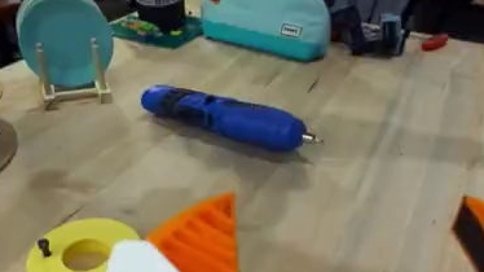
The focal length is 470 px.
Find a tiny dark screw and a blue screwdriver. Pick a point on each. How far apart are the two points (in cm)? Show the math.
Tiny dark screw: at (43, 244), depth: about 36.7 cm
Blue screwdriver: at (264, 127), depth: about 51.2 cm
Gap across the image: about 21.1 cm
Depth gap = 51.2 - 36.7 = 14.5 cm
Total distance = sqrt(gap across the image^2 + depth gap^2) = sqrt(21.1^2 + 14.5^2) = 25.6 cm
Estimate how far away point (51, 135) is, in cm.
54.8
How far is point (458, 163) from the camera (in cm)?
52.8
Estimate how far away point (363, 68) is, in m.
0.747
